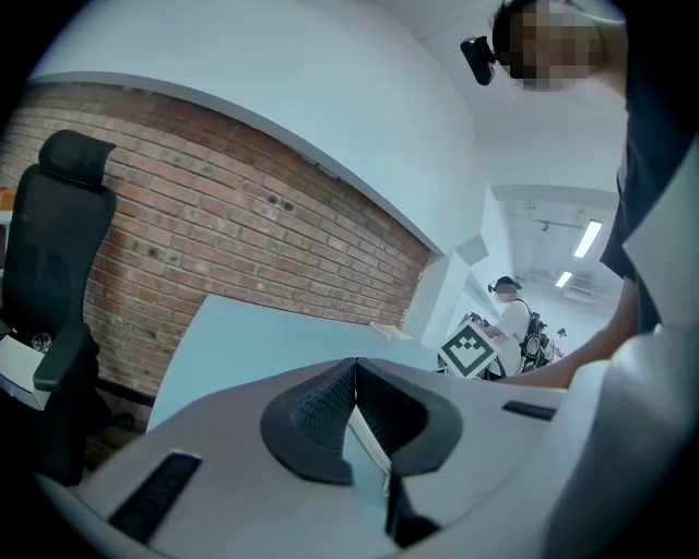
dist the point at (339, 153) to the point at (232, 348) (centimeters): 76
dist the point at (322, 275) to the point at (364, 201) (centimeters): 45
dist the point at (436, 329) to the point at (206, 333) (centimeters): 140
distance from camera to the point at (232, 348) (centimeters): 34
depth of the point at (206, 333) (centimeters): 34
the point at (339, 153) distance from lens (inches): 22
